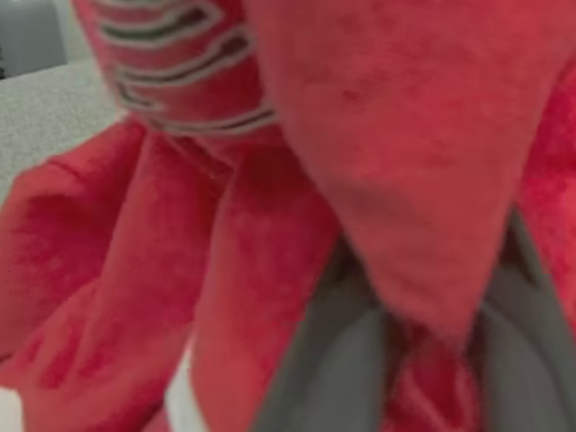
1. The spot at (x=33, y=99) — depth in centimeters? Answer in JSON.
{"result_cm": 29.8}
2. Distance from camera: which is greater, the spot at (x=65, y=133) or the spot at (x=67, y=287)? Answer in JSON.
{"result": "spot at (x=65, y=133)"}
3. Estimate depth: the spot at (x=19, y=45). Report lengths in centimeters. Answer in JSON.
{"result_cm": 56.3}
4. The spot at (x=71, y=197) and the spot at (x=45, y=148): which of them is farther from the lens? Answer in JSON.
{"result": "spot at (x=45, y=148)"}
5. how far away is the spot at (x=8, y=235) from the camera in this shot
Report lengths in centimeters. Answer in JSON.
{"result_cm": 18.2}
6. I want to know how far the spot at (x=19, y=45) is from the spot at (x=65, y=133). Report lengths in centimeters. Answer in JSON.
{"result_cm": 32.9}
7. Estimate how far the spot at (x=45, y=148) lies from the spot at (x=8, y=235) in the physical scene. Report lengths in centimeters. Answer in JSON.
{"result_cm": 9.0}
